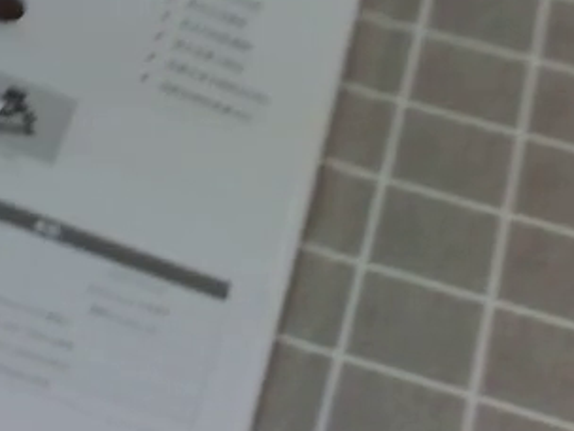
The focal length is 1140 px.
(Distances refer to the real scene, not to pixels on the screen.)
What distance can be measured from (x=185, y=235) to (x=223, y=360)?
0.050 metres

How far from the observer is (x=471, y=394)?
41.5cm

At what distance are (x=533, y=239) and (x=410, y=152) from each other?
5.8 cm

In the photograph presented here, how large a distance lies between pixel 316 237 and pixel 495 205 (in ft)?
0.239

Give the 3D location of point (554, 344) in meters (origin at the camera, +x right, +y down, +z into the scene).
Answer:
(0.097, 0.047, 0.428)

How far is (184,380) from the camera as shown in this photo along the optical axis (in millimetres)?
396

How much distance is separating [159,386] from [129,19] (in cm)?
15.5

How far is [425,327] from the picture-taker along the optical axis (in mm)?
425

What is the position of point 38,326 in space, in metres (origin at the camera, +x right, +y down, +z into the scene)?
(-0.086, 0.038, 0.393)

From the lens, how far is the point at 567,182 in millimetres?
464

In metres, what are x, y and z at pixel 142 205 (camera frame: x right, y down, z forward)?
(-0.054, -0.004, 0.424)

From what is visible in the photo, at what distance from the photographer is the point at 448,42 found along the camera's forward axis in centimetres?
49.1

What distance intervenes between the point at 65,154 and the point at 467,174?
15.8 centimetres

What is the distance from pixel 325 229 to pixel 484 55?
0.111 metres

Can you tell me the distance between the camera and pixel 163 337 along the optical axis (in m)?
0.401

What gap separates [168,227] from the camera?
42.2 cm

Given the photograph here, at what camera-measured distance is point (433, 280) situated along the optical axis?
0.435 m

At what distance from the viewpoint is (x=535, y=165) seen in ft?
1.526
